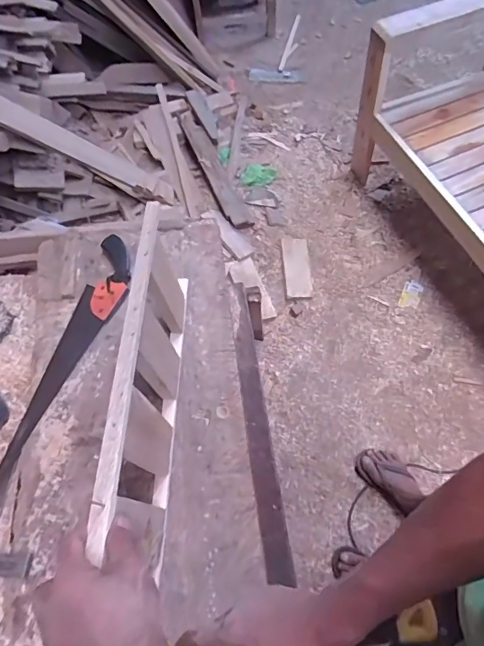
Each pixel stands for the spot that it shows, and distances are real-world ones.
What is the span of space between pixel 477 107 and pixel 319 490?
1.563 meters

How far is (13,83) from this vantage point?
1.384 m

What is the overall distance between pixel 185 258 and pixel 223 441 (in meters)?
0.379

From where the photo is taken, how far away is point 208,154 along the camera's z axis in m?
1.842

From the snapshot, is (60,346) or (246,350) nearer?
(60,346)

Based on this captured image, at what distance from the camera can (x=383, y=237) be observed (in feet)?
5.999

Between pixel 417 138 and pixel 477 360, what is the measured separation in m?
0.858

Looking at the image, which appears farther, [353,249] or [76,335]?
[353,249]

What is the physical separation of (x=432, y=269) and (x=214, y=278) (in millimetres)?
1237

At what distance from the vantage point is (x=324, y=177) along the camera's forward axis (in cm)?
196.7

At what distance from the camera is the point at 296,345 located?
1.608 m

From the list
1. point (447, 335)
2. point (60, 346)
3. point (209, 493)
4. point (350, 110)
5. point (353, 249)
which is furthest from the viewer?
point (350, 110)

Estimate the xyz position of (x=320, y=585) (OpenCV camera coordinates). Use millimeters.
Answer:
(228, 743, 1266)

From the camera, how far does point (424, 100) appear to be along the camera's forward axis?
1.635 meters

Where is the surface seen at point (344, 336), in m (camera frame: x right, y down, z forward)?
(0.397, 0.050, 1.644)

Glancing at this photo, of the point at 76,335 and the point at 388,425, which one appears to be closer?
the point at 76,335

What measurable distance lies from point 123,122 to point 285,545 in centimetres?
183.7

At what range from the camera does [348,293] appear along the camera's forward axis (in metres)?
1.709

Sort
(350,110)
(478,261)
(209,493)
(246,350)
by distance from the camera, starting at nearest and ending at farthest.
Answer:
(209,493) → (246,350) → (478,261) → (350,110)

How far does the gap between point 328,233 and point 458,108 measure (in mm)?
697

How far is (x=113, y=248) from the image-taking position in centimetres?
88.3

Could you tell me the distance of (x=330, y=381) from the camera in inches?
61.16

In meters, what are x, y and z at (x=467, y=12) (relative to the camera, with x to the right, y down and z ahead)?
(0.785, -1.078, 1.393)
